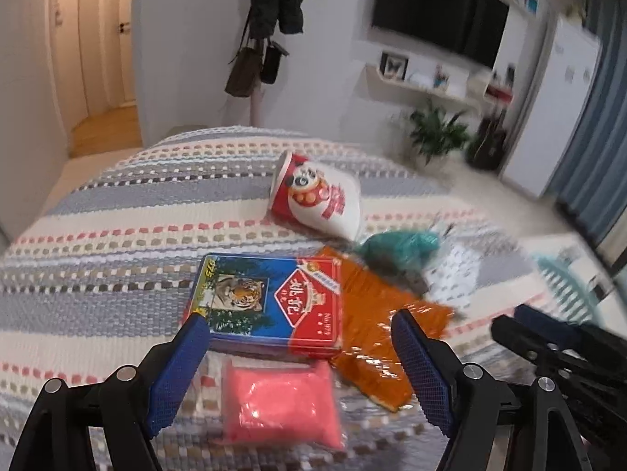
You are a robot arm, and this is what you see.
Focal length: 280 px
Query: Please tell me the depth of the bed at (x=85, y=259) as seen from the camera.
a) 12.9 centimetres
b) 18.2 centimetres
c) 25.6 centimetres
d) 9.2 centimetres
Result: b
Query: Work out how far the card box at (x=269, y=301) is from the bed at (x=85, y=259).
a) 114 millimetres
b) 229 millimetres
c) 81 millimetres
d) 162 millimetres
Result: d
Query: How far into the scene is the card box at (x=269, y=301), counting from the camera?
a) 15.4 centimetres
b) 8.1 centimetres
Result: a
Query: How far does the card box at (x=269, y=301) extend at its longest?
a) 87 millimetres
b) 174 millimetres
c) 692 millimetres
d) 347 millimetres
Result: a
